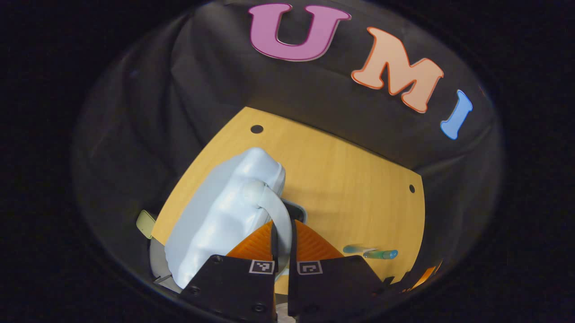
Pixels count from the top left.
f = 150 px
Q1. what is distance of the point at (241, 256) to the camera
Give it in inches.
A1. Estimated at 3.0 inches.

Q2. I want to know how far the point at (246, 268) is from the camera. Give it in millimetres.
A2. Depth: 59 millimetres.

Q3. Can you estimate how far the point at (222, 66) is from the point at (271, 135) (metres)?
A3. Just about 0.456 metres.

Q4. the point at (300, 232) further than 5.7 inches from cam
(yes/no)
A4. No

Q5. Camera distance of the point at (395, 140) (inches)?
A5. It's about 20.5 inches away.

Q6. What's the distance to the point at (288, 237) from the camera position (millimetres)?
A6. About 109 millimetres.

